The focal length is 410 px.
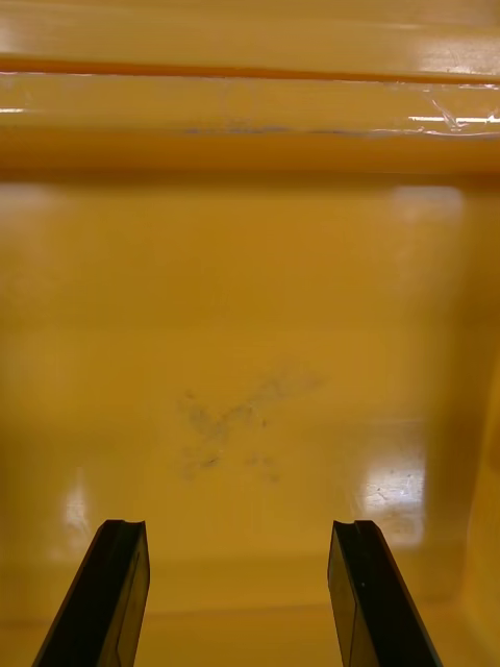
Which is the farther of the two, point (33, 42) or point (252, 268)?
point (252, 268)

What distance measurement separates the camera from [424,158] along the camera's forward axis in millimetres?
171

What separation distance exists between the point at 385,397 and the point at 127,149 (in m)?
0.182

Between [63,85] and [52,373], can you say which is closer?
[63,85]

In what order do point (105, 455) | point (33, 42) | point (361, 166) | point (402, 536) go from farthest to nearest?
point (402, 536) > point (105, 455) > point (361, 166) > point (33, 42)

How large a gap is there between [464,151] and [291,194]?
0.249 ft

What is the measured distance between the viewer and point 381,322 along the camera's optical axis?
22.2 cm

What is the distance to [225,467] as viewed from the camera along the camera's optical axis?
0.777 ft

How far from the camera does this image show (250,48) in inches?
4.96

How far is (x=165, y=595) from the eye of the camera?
0.257m

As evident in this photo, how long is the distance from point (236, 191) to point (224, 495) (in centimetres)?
17.0

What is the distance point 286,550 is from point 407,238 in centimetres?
19.8

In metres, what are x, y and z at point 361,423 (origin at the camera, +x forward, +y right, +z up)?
(0.237, 0.070, -0.052)

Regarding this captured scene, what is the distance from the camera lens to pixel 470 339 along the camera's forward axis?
0.229 meters

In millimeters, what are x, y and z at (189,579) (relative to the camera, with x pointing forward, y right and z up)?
(255, -33, -155)

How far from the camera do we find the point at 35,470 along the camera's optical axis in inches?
9.02

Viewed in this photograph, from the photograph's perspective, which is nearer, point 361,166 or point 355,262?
point 361,166

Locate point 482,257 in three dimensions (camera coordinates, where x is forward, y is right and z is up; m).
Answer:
(0.217, 0.129, 0.040)

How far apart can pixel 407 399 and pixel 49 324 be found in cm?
19.9

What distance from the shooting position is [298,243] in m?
0.208

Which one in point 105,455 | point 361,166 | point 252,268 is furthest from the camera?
point 105,455

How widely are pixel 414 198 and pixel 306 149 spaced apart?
3.24 inches

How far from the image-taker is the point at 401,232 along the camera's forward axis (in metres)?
0.210
